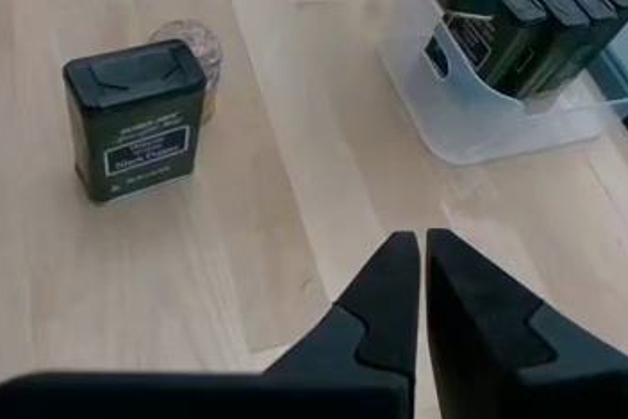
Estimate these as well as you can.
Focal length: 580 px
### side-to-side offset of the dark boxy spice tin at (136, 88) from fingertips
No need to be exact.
About 4 inches to the left, I think.

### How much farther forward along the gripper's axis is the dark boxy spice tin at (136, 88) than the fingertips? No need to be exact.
Looks like 6 inches.

